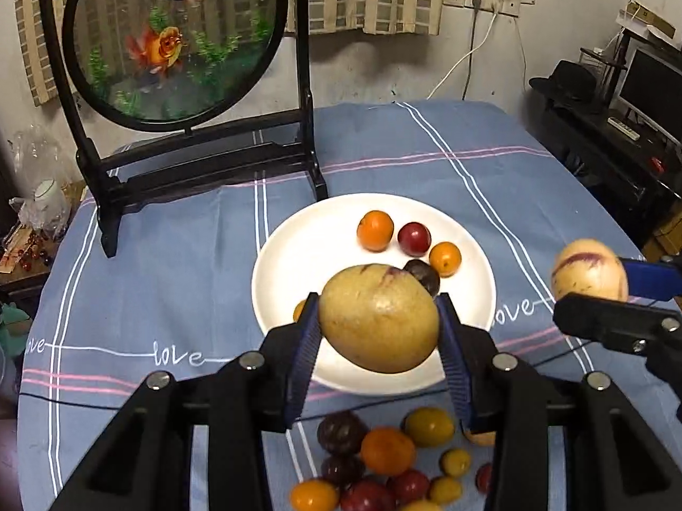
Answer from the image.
Question: If I put my fingers on the left side of the yellow fruit @ x=586, y=266, from the camera's view, are they between the yellow fruit @ x=586, y=266 and the orange fruit @ x=375, y=228?
Answer: Yes

Question: If this image were split down the middle into two tiles, which tile would hold the part of the blue striped cloth @ x=170, y=302, left or right?
Answer: Left

